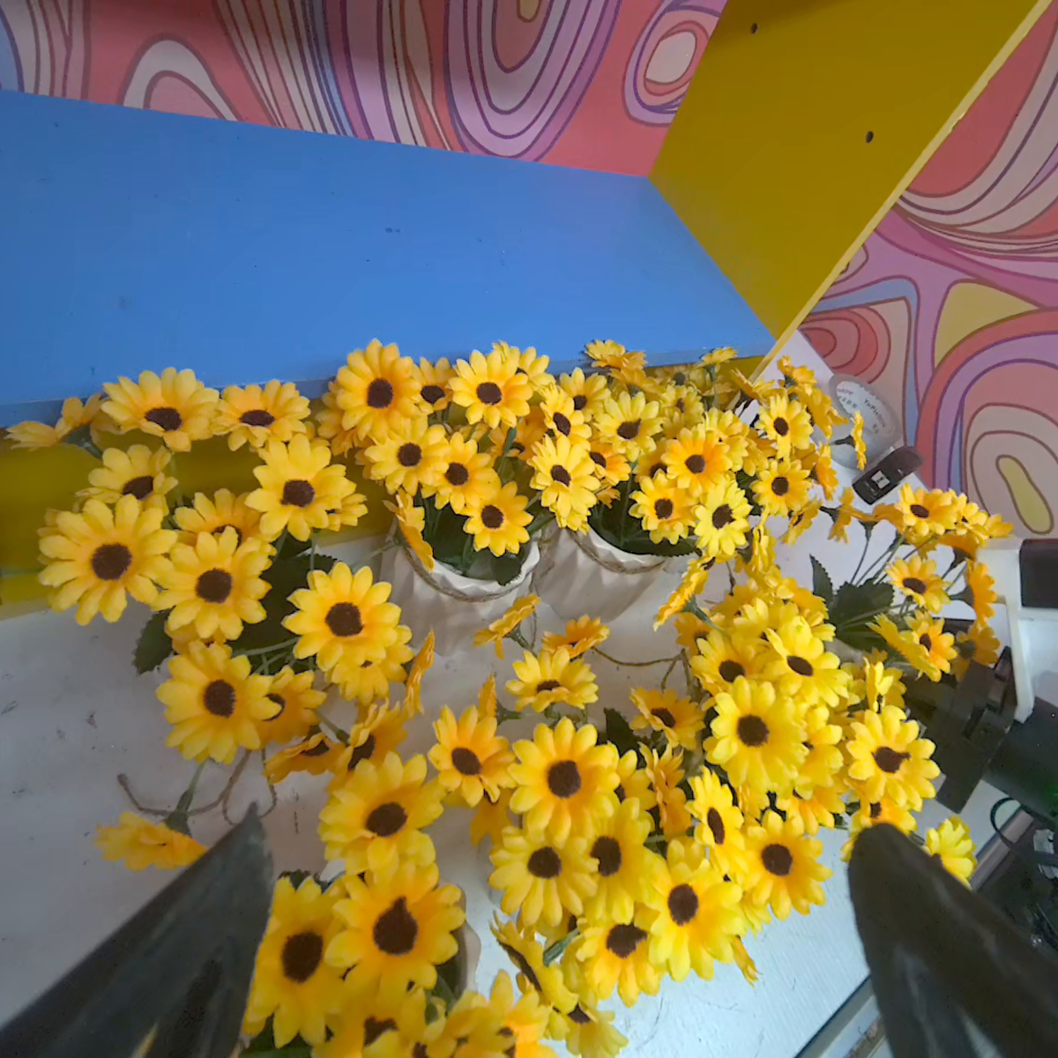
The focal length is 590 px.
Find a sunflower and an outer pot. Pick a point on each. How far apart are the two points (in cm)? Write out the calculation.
Sunflower: pixel (105, 548), depth: about 18.5 cm
Outer pot: pixel (451, 604), depth: about 32.6 cm
Gap in the image plane: about 9.0 cm
Depth gap = 32.6 - 18.5 = 14.1 cm
Distance = sqrt(gap in the image plane^2 + depth gap^2) = sqrt(9.0^2 + 14.1^2) = 16.7 cm
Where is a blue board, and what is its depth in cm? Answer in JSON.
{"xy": [87, 244], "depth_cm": 26.4}
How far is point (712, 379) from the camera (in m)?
0.437
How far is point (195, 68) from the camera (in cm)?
48.0
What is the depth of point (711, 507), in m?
0.331
